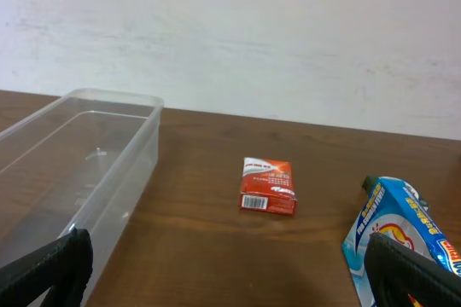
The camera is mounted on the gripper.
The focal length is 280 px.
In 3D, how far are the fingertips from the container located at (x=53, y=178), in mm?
It's 341 mm.
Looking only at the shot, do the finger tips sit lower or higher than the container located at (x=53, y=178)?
The finger tips are lower in the shot.
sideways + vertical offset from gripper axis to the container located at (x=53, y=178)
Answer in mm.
The sideways and vertical offset from the gripper's axis to the container located at (x=53, y=178) is 225 mm left and 106 mm down.
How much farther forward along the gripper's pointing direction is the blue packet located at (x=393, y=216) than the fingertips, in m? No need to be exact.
Roughly 0.13 m ahead of the tips.
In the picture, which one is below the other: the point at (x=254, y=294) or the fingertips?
In the picture, the point at (x=254, y=294) is below the fingertips.
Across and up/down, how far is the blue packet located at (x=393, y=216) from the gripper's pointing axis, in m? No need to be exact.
The gripper should go 0.14 m right and 0.08 m down.
